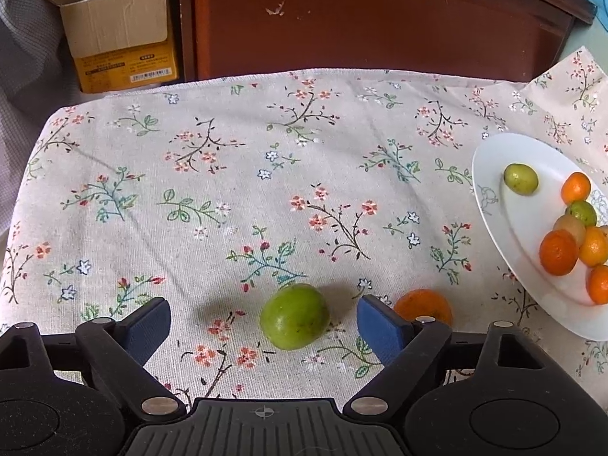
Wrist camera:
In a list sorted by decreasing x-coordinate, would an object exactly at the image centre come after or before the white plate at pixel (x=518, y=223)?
after
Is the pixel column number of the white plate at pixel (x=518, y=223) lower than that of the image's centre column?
no
